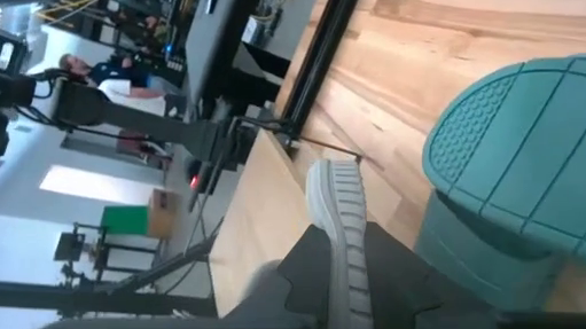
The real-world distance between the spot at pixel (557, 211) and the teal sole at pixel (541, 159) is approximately 0.030 meters.
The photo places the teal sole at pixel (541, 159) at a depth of 0.200 meters.
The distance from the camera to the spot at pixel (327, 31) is 0.663 meters.
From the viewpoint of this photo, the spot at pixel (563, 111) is 0.198 meters away.
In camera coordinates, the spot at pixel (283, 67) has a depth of 1.355 meters.
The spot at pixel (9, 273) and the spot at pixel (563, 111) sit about 6.661 meters from each other.
